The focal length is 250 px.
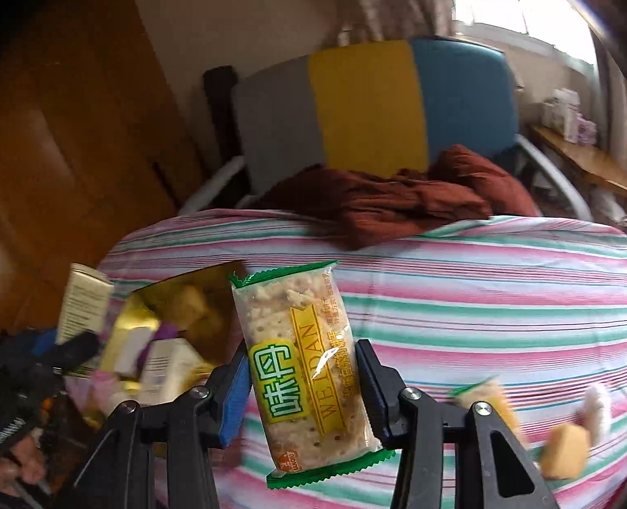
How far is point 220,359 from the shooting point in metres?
0.30

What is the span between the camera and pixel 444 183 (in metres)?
0.43

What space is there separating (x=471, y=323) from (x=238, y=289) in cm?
27.8

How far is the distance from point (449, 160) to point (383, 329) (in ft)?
1.66

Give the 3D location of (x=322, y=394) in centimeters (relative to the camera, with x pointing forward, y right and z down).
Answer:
(9.5, 0.4, 5.9)

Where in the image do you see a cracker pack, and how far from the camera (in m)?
(306, 372), 0.098 m

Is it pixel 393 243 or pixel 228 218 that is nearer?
pixel 393 243

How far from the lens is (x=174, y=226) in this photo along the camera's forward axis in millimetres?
671

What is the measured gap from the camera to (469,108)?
0.64 m

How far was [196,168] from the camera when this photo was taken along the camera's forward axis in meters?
1.35

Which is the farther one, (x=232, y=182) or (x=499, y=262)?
(x=232, y=182)

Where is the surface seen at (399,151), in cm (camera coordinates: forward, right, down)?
(81.7, 31.1, -37.5)

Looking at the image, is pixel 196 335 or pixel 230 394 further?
pixel 196 335

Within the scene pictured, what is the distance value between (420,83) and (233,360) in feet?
3.07

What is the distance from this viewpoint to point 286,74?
2.589 ft

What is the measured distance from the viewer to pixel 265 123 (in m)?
0.92

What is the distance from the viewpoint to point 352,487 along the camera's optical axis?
0.16 metres

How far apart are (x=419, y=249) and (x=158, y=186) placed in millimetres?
1274
